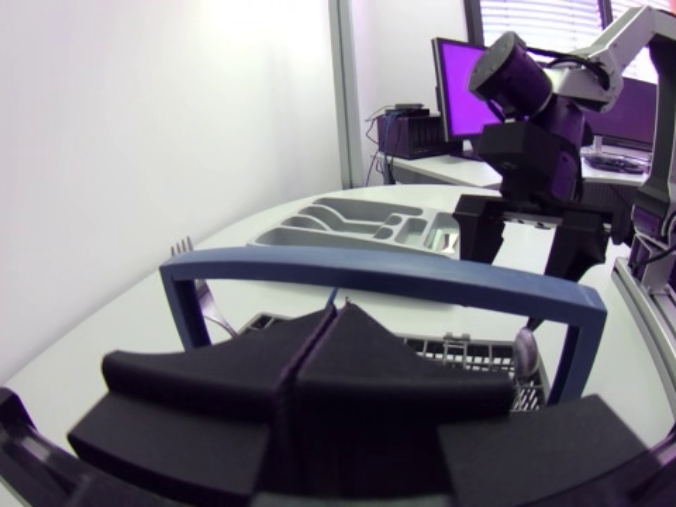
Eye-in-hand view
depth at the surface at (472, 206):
0.26 metres
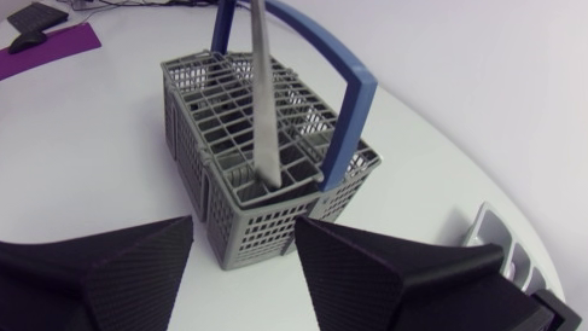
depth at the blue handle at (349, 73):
0.15 metres
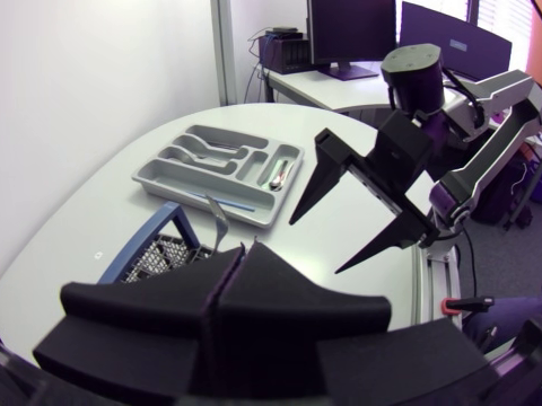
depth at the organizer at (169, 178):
0.62 metres
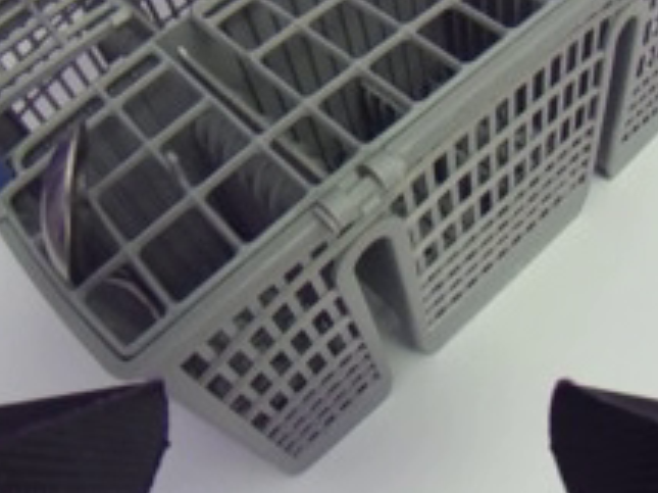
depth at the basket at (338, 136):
0.14 metres
